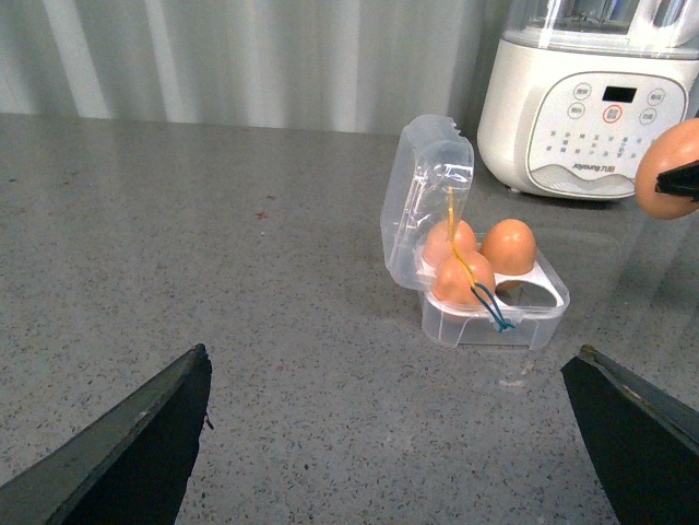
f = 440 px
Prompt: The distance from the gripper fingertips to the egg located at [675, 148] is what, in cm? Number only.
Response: 27.5

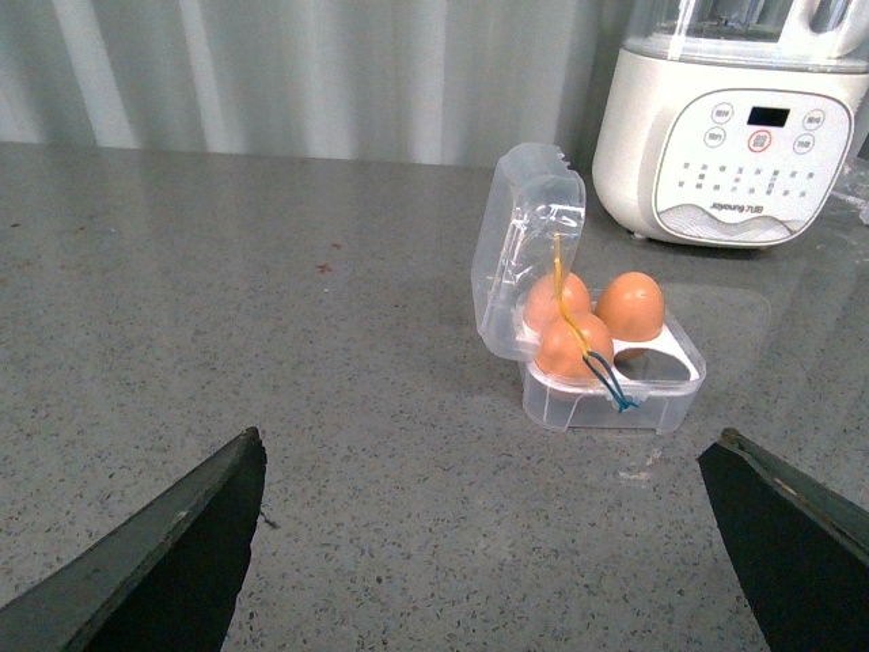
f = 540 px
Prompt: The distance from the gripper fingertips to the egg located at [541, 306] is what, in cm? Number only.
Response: 20.1

